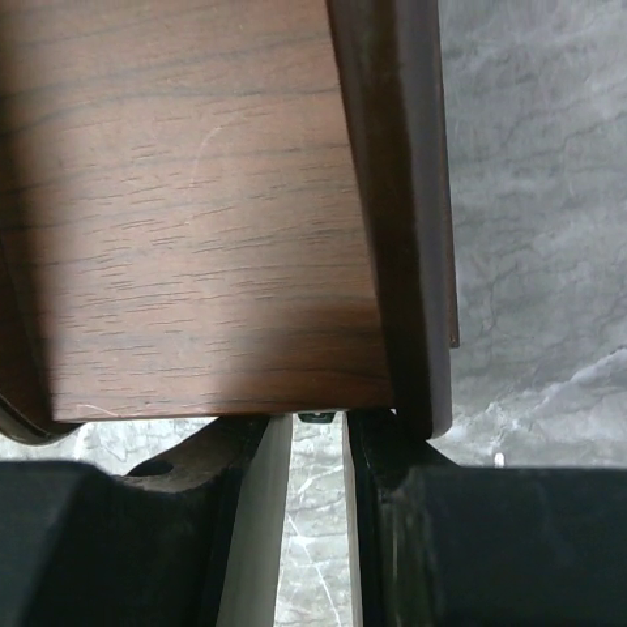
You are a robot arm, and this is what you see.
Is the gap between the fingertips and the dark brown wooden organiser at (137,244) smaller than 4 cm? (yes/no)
no
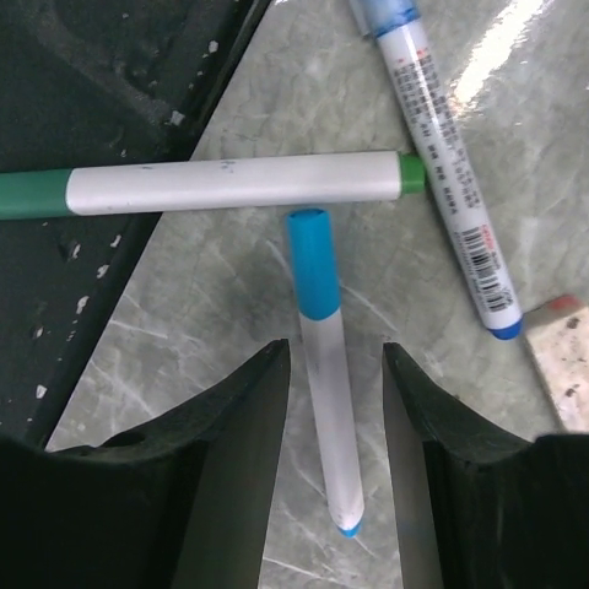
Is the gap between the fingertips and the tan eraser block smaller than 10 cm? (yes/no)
yes
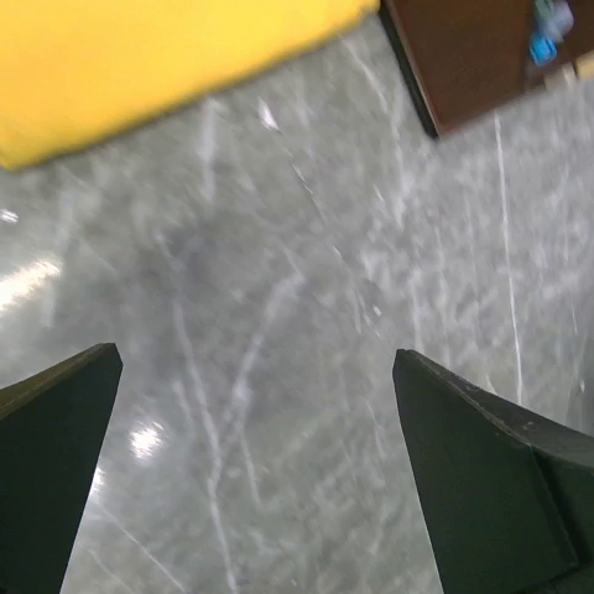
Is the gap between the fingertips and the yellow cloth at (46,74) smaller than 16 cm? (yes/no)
no
